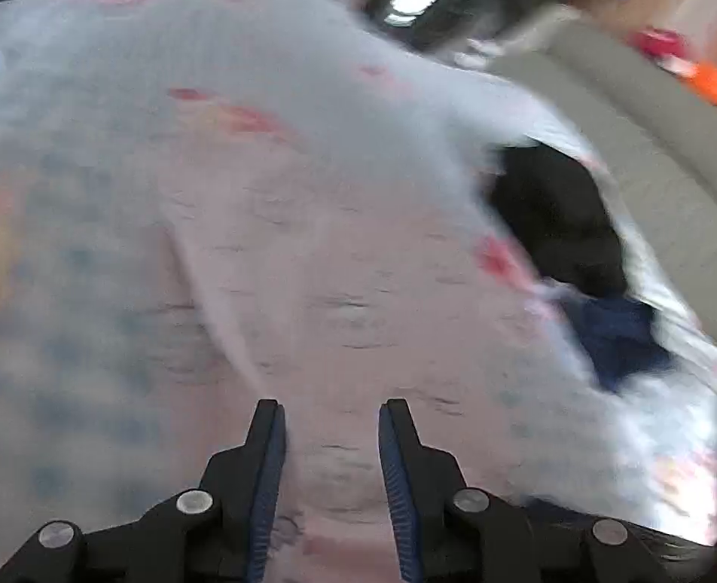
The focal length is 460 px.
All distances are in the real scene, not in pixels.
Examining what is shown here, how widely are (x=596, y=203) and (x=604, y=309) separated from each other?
0.180m

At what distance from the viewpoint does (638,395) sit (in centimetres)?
47.8

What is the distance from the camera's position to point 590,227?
2.000 feet

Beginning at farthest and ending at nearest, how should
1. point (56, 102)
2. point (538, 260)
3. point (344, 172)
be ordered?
point (538, 260) > point (344, 172) > point (56, 102)

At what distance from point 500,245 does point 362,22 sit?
2.756ft

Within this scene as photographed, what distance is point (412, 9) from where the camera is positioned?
6.104 feet

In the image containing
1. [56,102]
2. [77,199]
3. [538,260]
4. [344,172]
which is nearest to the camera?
[77,199]

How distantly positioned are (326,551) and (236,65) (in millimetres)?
493

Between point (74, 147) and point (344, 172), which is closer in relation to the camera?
point (74, 147)

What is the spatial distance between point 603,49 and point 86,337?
1.531 m

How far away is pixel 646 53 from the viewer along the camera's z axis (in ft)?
3.514

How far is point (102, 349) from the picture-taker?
0.162 meters

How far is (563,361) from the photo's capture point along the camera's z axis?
436 millimetres

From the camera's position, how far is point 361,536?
0.172 m

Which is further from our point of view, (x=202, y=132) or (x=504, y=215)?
(x=504, y=215)

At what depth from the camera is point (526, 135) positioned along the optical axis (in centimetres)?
89.0

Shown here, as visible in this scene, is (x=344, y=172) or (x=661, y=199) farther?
(x=661, y=199)

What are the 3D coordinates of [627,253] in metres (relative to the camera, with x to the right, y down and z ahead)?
(0.411, -0.058, 0.624)

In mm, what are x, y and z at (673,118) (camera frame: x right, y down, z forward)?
(838, -451, 960)

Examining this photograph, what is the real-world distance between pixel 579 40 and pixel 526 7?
37.16 inches

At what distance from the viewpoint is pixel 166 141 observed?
0.946 feet

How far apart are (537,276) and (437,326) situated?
301mm

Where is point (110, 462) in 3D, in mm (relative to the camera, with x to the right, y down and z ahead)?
(-85, 59, 137)
